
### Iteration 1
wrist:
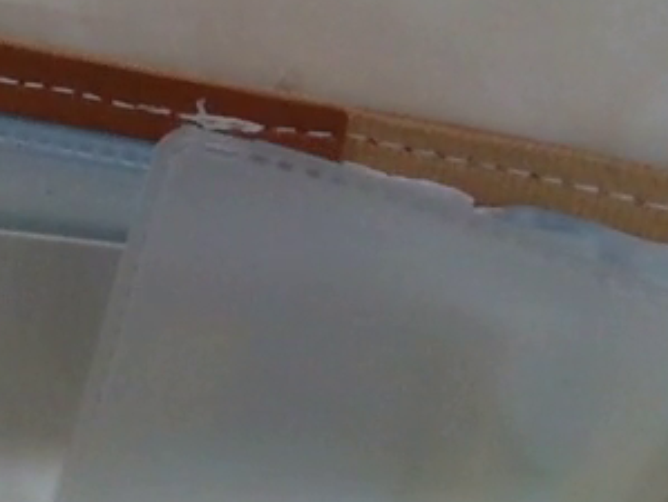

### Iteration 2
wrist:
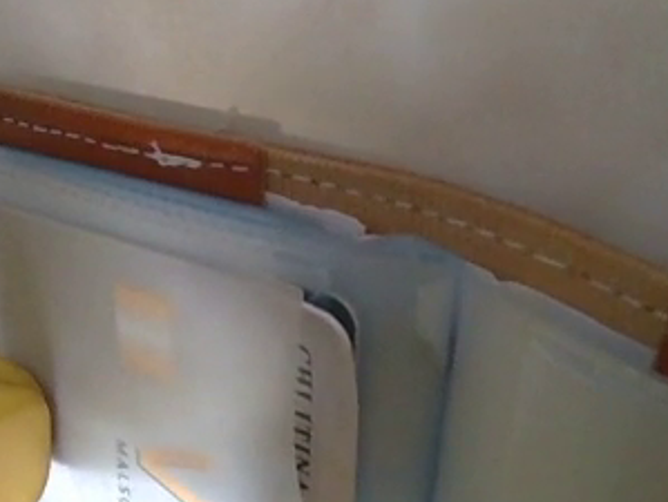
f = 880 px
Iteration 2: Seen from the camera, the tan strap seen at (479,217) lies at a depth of 83 mm.

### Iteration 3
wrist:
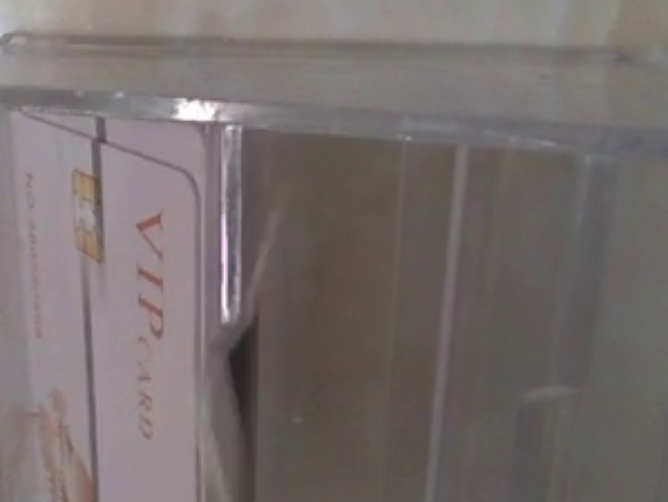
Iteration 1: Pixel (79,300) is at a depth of 84 mm.
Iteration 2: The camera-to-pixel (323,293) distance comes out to 90 mm.
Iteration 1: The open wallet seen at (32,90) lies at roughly 79 mm from the camera.
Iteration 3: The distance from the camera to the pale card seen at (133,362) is 135 mm.
